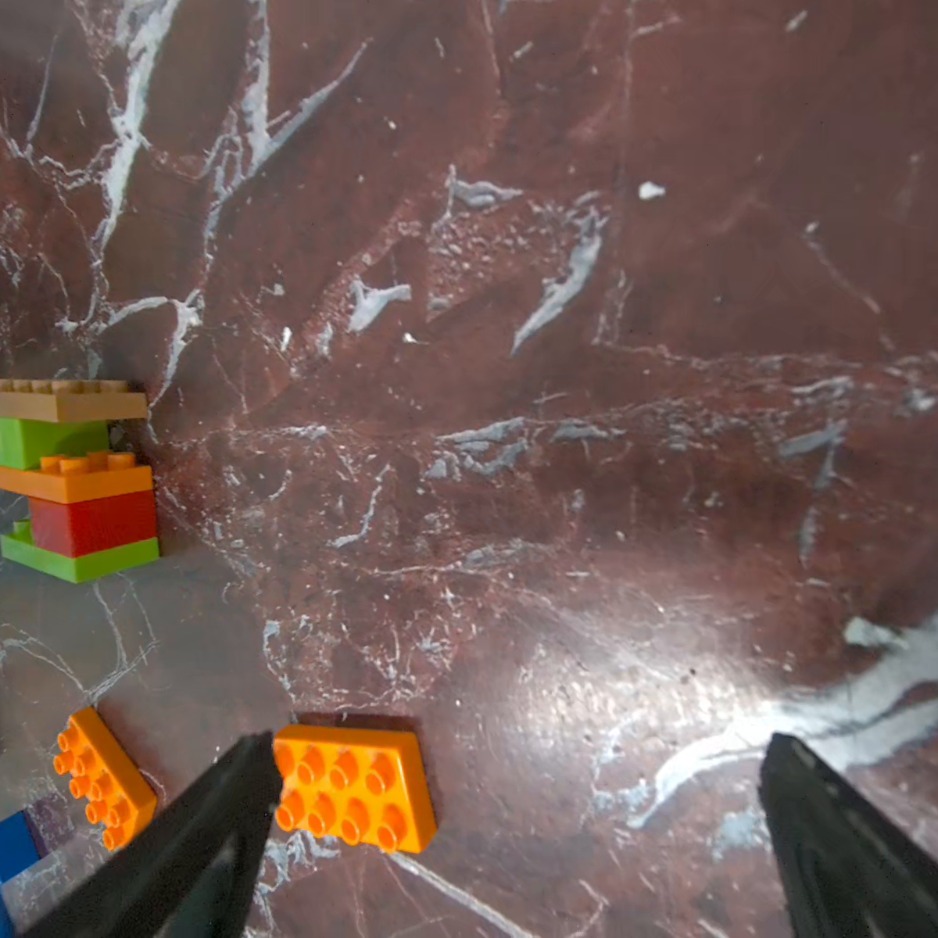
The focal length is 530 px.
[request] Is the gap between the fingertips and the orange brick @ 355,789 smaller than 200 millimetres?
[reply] yes
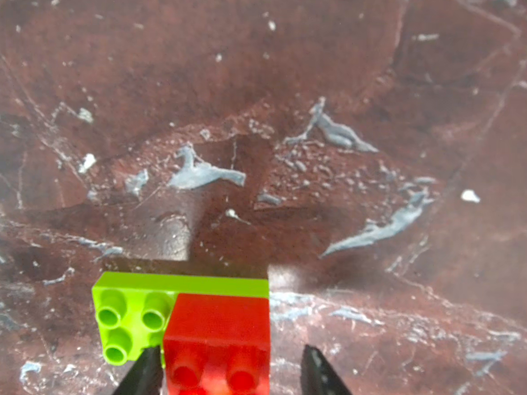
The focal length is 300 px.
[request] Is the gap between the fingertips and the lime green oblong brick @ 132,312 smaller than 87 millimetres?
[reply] yes
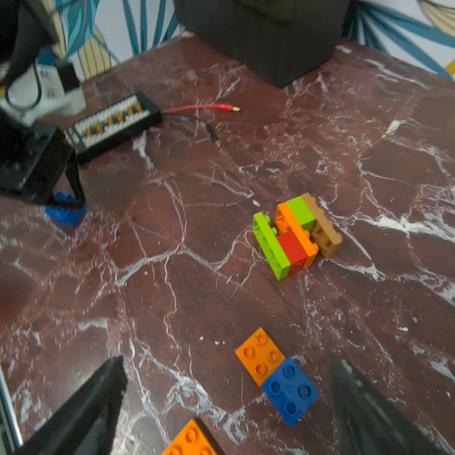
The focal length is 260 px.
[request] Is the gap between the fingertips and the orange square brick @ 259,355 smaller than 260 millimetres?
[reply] yes
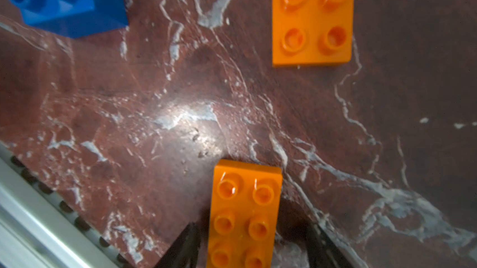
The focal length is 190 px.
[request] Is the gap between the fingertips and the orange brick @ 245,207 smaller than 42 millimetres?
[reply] yes
